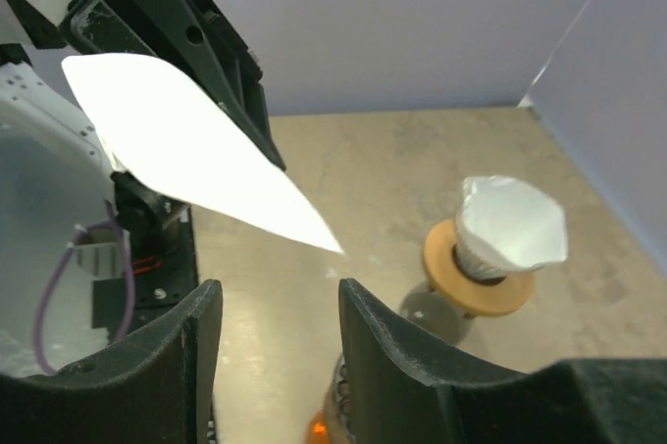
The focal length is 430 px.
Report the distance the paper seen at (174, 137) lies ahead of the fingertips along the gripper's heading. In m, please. 0.070 metres
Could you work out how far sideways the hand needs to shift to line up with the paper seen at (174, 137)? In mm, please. left by 47 millimetres
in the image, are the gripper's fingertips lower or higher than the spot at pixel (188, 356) higher
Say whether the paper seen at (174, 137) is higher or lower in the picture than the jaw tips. higher
